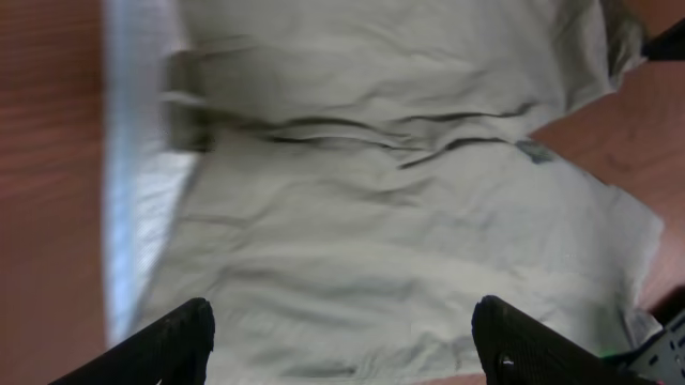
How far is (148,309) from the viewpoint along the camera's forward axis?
0.26 m

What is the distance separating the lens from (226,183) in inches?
11.27

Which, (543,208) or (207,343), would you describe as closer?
(207,343)

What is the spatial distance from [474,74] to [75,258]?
0.41m

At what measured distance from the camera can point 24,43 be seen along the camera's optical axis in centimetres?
25.1

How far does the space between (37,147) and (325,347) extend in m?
0.27

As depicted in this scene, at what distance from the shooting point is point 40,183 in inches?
9.66

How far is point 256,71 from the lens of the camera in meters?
0.30

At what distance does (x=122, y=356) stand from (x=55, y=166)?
25.9 cm

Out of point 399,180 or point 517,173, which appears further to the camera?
point 517,173

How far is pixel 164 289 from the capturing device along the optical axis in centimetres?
26.3

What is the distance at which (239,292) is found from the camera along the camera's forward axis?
281mm

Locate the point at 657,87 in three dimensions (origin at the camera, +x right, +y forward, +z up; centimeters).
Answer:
(44.5, 49.0, 15.0)

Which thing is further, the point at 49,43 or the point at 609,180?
the point at 609,180

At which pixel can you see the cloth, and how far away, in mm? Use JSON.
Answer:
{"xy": [375, 214], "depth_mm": 327}

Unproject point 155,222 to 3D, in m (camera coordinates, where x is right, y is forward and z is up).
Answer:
(-0.147, 0.266, -0.024)

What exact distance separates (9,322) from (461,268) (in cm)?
36.4

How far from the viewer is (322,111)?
321mm
